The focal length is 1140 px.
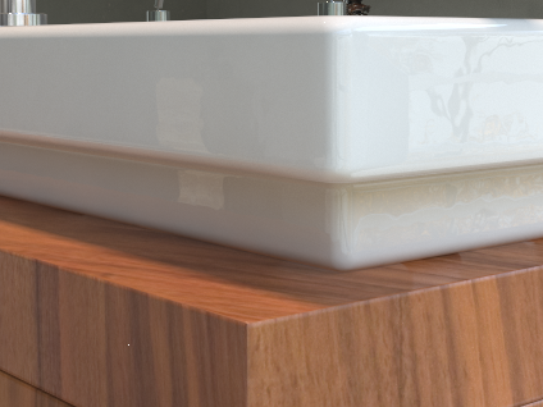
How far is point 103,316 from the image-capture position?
2.15 ft

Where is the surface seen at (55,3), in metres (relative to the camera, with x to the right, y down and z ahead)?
(-0.31, -0.29, 1.61)

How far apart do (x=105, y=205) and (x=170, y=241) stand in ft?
0.32

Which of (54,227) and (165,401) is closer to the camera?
(165,401)

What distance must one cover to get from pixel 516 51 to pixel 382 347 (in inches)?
7.6

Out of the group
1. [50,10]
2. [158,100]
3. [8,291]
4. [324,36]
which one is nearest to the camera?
[324,36]

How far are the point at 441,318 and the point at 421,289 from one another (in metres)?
0.02

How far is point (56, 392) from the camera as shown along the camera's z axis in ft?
2.32

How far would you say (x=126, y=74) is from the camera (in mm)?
727

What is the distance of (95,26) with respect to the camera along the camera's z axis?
76 cm

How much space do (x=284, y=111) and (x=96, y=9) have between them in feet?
3.18

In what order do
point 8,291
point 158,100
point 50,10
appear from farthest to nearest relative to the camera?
point 50,10
point 8,291
point 158,100

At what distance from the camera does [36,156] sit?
36.8 inches

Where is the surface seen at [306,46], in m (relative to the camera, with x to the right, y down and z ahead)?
(0.02, -0.08, 0.59)

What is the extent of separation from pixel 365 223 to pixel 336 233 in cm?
2

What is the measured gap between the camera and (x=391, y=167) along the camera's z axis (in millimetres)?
606

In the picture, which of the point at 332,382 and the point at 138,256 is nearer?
the point at 332,382

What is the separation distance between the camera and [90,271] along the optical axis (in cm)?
67

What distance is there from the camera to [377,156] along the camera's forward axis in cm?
60

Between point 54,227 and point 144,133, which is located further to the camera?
point 54,227

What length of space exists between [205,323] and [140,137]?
183 mm

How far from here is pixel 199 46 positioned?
663 millimetres

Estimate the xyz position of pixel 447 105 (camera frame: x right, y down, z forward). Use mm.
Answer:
(98, -54, 629)
